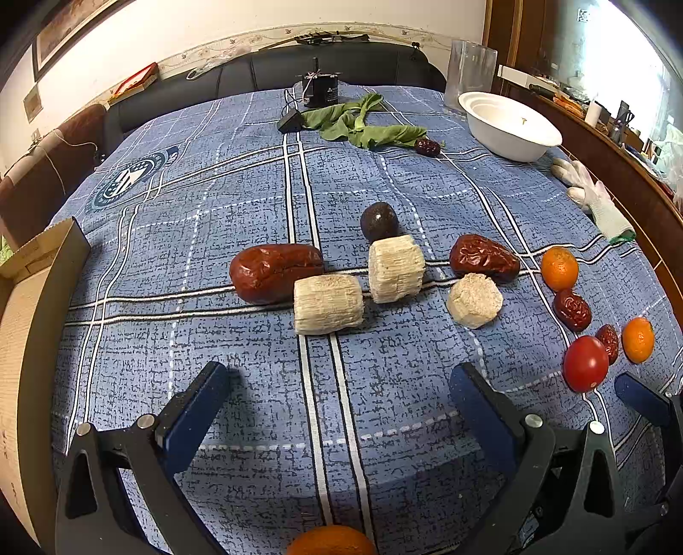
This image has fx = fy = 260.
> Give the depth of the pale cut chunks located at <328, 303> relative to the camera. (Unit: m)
0.110 meters
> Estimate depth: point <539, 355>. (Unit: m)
0.111 meters
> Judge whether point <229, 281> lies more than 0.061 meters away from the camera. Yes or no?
Yes
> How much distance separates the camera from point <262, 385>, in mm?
108 millimeters
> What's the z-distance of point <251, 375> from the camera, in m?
0.110 meters
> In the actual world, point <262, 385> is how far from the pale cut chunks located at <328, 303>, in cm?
4.7 centimeters
